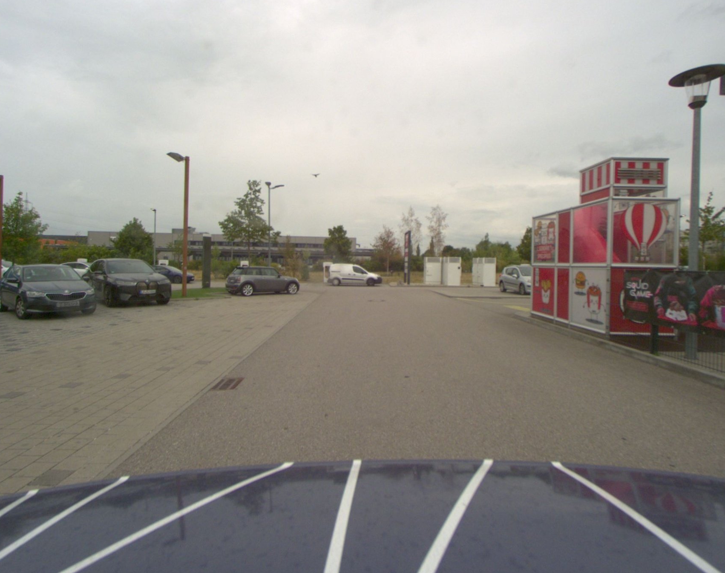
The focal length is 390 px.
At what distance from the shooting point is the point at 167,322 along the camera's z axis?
35.6 feet

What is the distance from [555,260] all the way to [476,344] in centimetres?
271

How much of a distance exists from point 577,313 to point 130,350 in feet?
29.0

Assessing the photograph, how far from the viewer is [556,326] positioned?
28.5 ft

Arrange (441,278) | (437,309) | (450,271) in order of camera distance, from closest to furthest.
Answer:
1. (437,309)
2. (450,271)
3. (441,278)

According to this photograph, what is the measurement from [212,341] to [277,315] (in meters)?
3.93

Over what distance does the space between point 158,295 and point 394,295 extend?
1099 centimetres

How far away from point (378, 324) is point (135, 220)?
3682 cm

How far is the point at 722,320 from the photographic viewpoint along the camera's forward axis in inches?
185

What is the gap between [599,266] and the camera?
25.6 feet

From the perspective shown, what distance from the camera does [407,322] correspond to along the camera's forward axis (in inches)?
429

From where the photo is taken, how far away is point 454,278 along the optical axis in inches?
1208

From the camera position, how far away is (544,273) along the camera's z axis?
9.20m

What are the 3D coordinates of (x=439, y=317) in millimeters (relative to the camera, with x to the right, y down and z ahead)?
(2323, 906, 11886)

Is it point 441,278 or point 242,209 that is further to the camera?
point 441,278

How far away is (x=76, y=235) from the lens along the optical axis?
174 feet

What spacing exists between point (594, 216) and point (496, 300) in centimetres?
907

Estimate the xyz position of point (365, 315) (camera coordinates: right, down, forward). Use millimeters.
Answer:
(73, 900, 12415)

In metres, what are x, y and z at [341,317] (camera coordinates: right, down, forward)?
(-0.65, 0.94, 12.03)

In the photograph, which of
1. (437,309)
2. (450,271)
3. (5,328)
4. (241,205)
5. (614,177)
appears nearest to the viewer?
(614,177)

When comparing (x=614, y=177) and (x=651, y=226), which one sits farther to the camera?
(x=614, y=177)

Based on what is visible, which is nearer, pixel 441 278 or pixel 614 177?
pixel 614 177

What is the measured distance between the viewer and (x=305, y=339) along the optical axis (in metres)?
8.76
